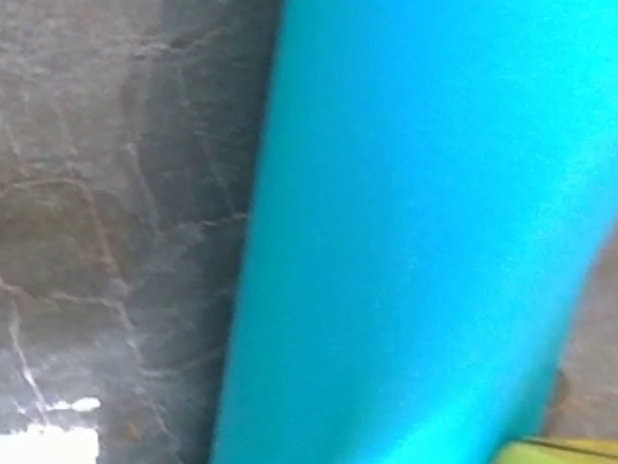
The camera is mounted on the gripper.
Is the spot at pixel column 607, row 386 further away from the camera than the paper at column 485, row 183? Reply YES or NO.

YES.

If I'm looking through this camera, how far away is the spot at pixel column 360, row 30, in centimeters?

About 10.4 centimeters from the camera.

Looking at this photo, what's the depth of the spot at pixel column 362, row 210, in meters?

Estimated at 0.114 meters.

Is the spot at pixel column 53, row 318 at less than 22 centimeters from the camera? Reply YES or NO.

YES.

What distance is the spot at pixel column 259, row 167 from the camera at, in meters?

0.105 meters or so.

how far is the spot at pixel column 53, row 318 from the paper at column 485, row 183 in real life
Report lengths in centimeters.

Around 7.1 centimeters, point to point.

